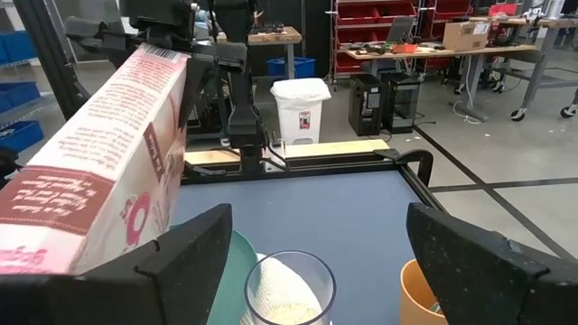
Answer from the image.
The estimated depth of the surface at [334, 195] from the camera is 2 feet.
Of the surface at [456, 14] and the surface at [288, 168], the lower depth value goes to the surface at [288, 168].
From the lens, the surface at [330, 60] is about 15 feet away.
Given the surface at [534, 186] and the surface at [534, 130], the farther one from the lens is the surface at [534, 130].
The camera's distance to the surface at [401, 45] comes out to 11 feet.
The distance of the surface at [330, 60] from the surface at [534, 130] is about 9 feet.
